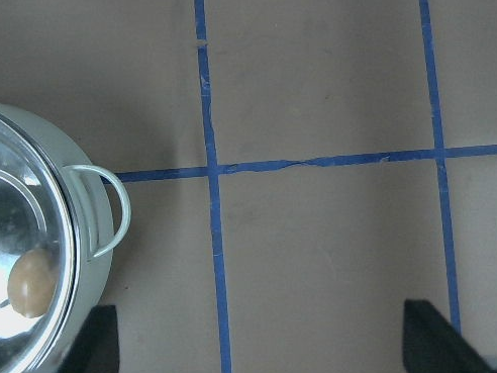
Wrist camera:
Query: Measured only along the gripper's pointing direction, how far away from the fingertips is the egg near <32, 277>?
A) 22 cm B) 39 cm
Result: A)
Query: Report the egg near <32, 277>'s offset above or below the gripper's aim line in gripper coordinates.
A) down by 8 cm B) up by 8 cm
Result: A)
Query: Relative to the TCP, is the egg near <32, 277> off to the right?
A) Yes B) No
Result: B)
